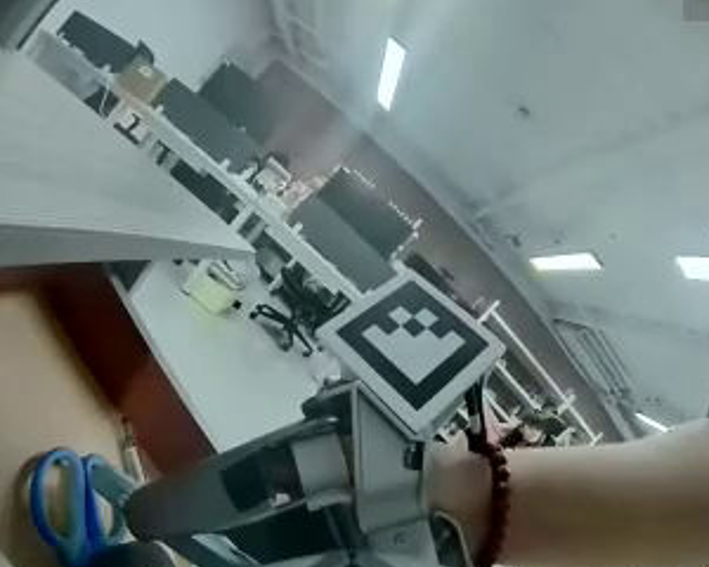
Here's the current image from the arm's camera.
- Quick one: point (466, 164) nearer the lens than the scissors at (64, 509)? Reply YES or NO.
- NO
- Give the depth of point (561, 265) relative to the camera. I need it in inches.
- I'd say 141.3 in.
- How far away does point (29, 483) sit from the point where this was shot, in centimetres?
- Somewhere near 12.5 cm.
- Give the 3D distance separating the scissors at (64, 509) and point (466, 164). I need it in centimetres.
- My estimate is 461.5 cm.
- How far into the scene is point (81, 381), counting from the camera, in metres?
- Its depth is about 0.207 m.
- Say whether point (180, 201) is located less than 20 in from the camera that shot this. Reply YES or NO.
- YES
